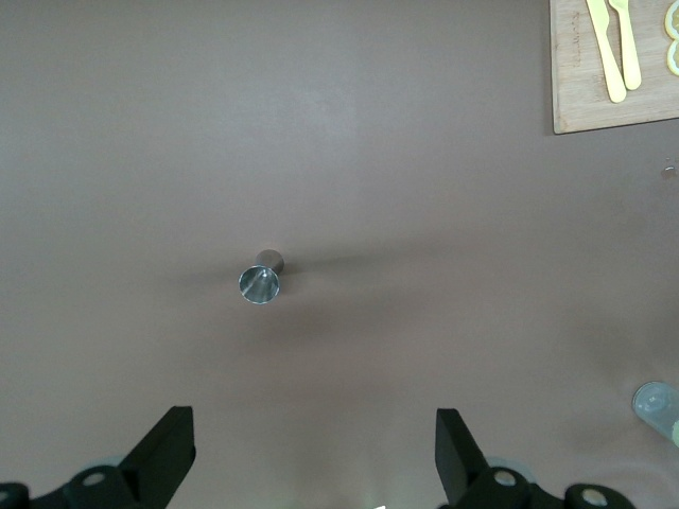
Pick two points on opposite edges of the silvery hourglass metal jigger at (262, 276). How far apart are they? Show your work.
Real span ≈ 4.4 cm
Opposite edges: (251, 267), (279, 290)
Span in pixels = √((279 − 251)² + (290 − 267)²) = 36 px
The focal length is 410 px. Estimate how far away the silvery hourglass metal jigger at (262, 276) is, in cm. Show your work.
Distance = focal length × real span ÷ span in pixels = 410 × 4.4 ÷ 36 = 50.1 cm
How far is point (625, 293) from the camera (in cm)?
65.2
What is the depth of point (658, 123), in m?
0.595
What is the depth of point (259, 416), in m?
0.659
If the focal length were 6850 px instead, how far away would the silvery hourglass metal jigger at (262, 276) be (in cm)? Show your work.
Distance = focal length × real span ÷ span in pixels = 6850 × 4.4 ÷ 36 = 837.2 cm
